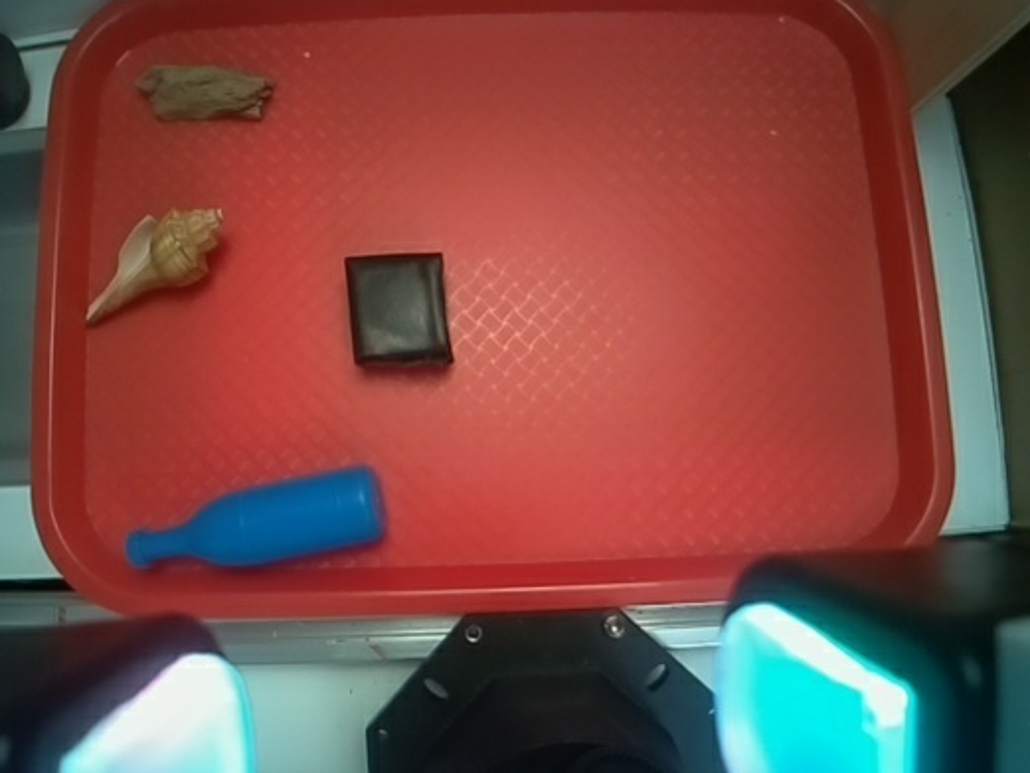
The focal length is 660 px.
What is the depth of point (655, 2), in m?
0.31
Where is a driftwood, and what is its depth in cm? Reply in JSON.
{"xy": [204, 91], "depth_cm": 29.9}
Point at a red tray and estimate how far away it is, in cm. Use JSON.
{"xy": [681, 176], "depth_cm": 30.9}
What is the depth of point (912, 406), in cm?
29.4
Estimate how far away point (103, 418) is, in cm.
29.6
